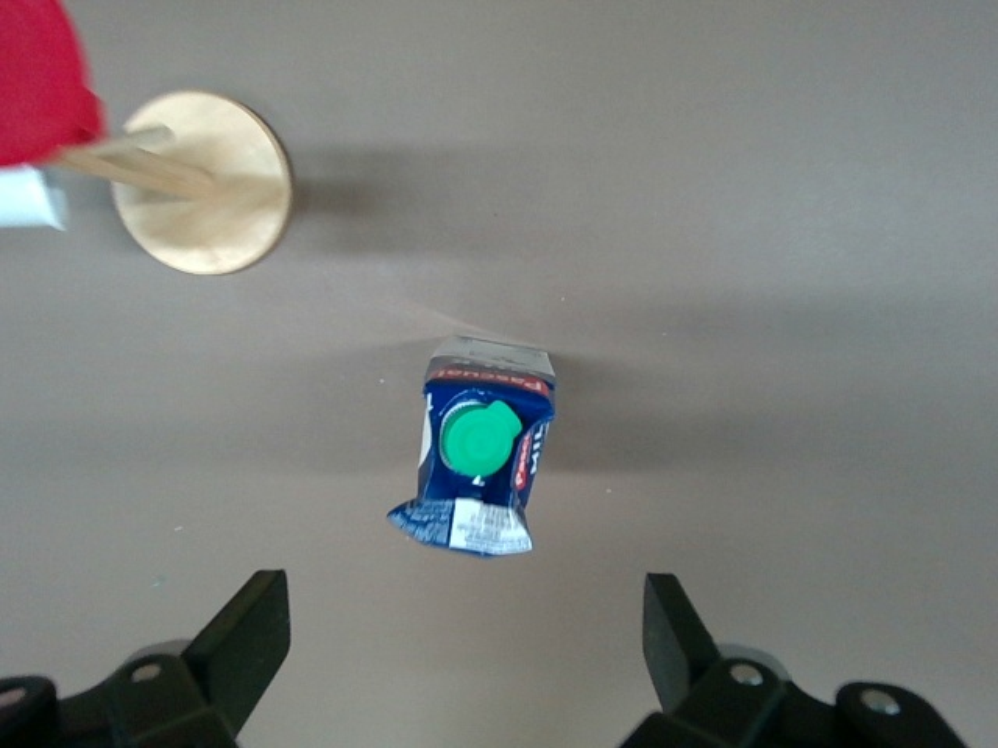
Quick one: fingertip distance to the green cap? 107 millimeters
